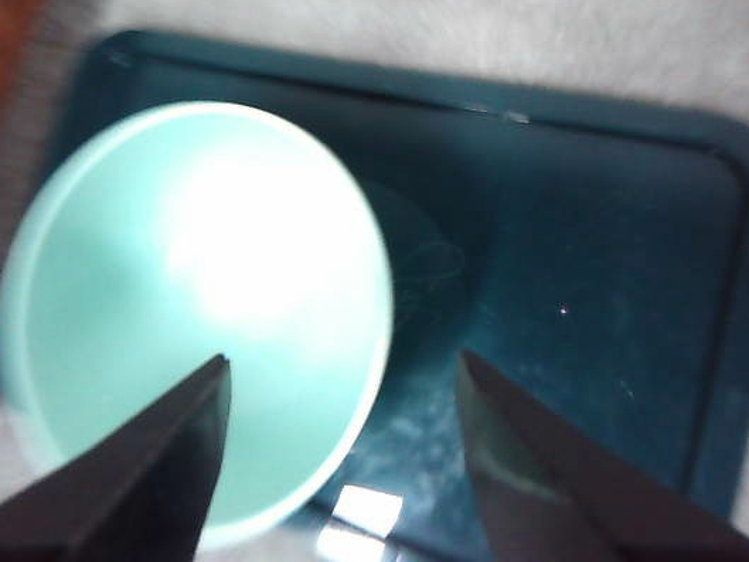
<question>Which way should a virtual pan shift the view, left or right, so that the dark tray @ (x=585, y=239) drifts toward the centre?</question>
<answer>right</answer>
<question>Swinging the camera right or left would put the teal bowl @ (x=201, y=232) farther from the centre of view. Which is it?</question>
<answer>right</answer>
